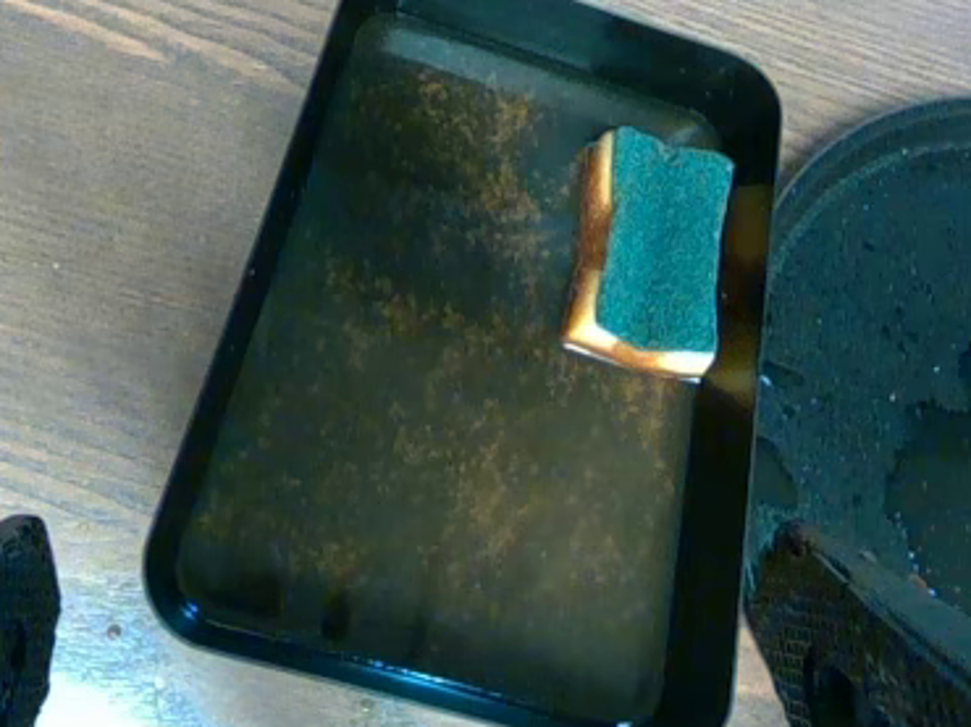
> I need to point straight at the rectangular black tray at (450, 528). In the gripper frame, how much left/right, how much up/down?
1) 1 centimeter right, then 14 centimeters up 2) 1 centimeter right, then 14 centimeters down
2)
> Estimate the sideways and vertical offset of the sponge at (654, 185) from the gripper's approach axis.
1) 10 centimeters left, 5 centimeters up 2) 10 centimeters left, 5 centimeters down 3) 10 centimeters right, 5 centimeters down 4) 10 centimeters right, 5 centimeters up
3)
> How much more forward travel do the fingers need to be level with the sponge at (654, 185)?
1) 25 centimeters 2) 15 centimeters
1)
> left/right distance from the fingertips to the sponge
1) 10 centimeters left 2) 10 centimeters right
2)
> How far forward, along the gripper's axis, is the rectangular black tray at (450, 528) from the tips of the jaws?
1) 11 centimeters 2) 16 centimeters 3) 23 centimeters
2)
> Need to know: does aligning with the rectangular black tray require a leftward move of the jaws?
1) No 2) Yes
1)
